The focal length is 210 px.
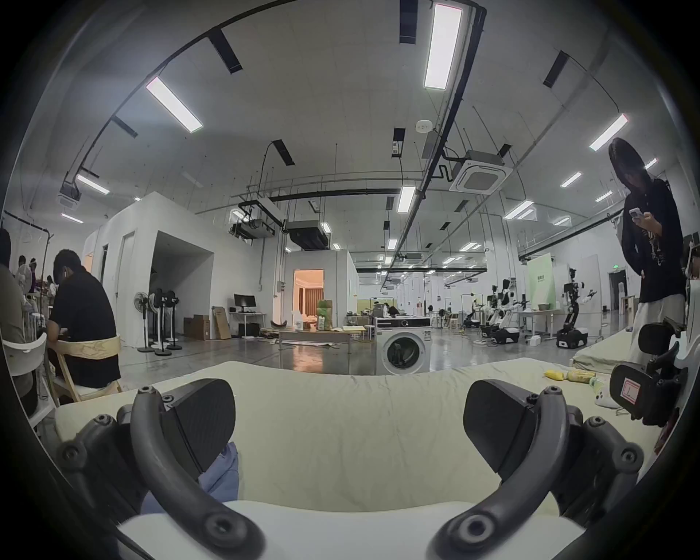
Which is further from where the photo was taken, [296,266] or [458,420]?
[296,266]

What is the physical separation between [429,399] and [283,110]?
5.59m

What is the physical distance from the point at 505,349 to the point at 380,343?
3.38 meters

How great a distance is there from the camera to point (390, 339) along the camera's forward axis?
207.9 cm

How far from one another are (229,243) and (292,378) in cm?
580.3

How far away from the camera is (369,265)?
31.089 ft

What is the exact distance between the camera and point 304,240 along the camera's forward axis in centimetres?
656.9

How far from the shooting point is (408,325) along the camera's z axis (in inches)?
82.19

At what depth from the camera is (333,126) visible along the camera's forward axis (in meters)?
4.23

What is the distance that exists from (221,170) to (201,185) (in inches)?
55.35

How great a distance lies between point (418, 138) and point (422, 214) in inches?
181.08

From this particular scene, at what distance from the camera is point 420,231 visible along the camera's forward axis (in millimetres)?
9542

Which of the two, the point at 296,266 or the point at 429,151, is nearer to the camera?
the point at 429,151

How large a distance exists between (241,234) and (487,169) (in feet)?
23.08

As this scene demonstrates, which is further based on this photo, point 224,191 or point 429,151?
point 224,191

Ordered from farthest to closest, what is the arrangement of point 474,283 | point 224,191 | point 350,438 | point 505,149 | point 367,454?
1. point 474,283
2. point 224,191
3. point 505,149
4. point 350,438
5. point 367,454

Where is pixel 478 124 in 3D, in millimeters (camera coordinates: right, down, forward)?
(3245, -3941, 3561)

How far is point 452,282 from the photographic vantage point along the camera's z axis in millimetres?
8130

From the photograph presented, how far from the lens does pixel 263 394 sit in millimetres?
720

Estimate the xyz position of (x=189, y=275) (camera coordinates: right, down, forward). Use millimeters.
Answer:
(-4605, -143, 4755)

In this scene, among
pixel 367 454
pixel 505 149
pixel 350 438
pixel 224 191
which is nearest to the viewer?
pixel 367 454

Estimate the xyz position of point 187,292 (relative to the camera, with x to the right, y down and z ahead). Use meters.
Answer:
(-4.640, 0.346, 4.672)

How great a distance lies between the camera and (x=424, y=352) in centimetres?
203.2
